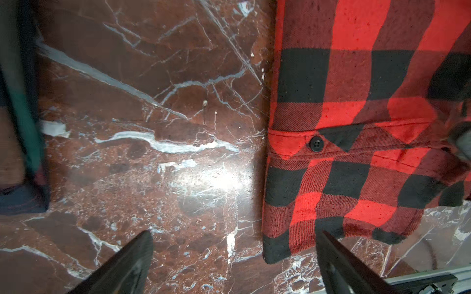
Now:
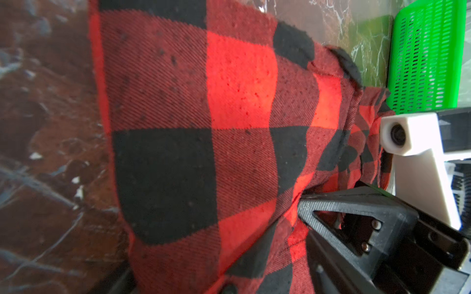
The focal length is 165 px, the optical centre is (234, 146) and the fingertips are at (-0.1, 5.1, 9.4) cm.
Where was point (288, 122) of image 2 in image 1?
[392, 46]
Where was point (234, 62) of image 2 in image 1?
[357, 1]
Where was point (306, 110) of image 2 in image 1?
[413, 34]
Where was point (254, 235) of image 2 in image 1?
[343, 119]
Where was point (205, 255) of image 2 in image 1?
[312, 114]
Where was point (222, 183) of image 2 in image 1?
[329, 82]
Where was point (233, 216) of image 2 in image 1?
[333, 102]
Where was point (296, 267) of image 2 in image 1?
[373, 170]
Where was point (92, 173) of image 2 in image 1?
[268, 67]
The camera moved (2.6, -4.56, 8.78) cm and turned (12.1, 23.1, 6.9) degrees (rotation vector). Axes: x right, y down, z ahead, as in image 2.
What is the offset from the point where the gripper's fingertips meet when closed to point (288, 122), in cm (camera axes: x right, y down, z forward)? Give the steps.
In image 1: (392, 46)
Lens distortion: small, but non-square pixels can throw off triangulation
Depth by eye ≈ 10.2 cm
Right of the camera = (x − centre x) × depth / focal length = (288 − 234) × 10.2 / 165 = 3.3 cm
Down from the camera = (y − centre y) × depth / focal length = (122 − 146) × 10.2 / 165 = -1.5 cm
Offset = (right, down, depth) − fingertips = (3.3, -1.5, 10.2) − (-0.1, 5.1, 9.4) = (3.4, -6.6, 0.8) cm
Between the fingers? no
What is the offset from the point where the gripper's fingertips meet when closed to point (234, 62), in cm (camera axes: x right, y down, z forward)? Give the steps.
In image 1: (357, 1)
Lens distortion: small, but non-square pixels can throw off triangulation
Depth by eye ≈ 7.9 cm
Right of the camera ≈ 0.0 cm
Down from the camera ≈ -3.8 cm
Offset = (right, down, depth) − fingertips = (0.0, -3.8, 7.9) − (-0.1, 5.1, 9.4) = (0.1, -8.9, -1.5) cm
Between the fingers? no
